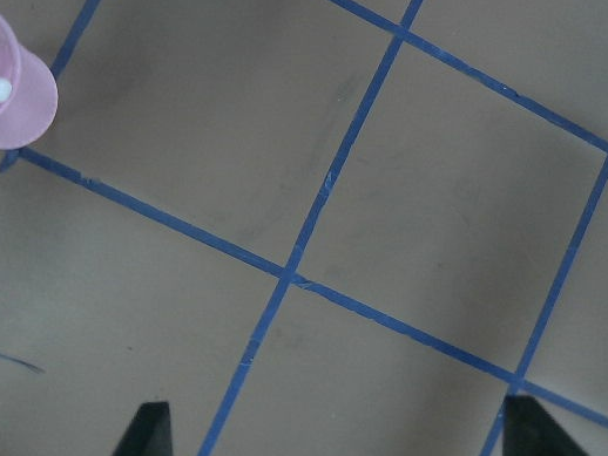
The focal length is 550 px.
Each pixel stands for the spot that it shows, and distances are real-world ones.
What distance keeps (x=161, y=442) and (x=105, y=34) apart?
1.303 ft

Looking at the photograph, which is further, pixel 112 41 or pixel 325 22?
pixel 325 22

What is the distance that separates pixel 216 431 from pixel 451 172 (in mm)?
309

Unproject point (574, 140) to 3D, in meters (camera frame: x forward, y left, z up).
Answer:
(0.519, -0.256, 0.083)

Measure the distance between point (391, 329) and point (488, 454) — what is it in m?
0.151

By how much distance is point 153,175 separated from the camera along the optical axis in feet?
1.493

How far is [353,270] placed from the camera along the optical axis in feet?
1.597

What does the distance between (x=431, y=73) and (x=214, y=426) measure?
0.365m

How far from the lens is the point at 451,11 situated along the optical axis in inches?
19.49

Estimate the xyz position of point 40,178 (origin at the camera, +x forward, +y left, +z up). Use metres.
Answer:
(0.440, 0.215, 0.040)

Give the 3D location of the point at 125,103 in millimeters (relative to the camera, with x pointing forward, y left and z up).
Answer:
(450, 149, 104)

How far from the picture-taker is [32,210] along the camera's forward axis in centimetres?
44.0

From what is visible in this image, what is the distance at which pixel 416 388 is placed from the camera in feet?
1.638

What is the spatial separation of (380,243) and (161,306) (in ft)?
0.651

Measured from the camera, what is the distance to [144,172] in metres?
0.454

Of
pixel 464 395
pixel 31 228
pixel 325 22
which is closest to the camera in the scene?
pixel 31 228

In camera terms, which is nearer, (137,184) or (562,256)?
(137,184)

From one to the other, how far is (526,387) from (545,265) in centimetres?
11.5

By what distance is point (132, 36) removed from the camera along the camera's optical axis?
44.9 cm

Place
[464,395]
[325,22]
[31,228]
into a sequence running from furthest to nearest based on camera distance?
[464,395]
[325,22]
[31,228]

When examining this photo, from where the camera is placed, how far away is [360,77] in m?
0.483

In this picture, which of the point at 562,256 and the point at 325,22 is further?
the point at 562,256

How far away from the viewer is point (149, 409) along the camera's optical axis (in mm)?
141
